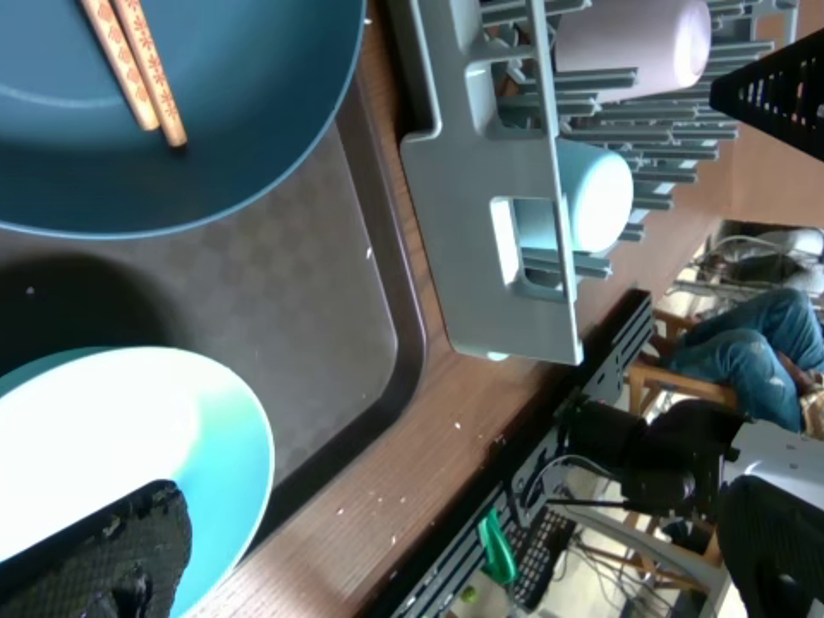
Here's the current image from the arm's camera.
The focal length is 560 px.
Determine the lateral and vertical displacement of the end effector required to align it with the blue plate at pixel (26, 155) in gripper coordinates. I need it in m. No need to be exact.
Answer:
You'd move 0.14 meters left and 0.04 meters up.
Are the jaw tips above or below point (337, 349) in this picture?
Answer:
In the picture, the jaw tips are below point (337, 349).
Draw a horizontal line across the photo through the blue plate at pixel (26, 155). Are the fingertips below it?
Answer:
Yes.
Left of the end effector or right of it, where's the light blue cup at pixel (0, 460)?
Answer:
Left for the light blue cup at pixel (0, 460).
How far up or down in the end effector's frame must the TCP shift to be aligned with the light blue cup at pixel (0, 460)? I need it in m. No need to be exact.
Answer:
Move 0.07 meters down.
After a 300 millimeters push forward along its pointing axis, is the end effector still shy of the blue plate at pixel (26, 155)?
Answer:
No
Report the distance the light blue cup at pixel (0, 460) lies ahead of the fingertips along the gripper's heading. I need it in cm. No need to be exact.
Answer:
9 centimeters.
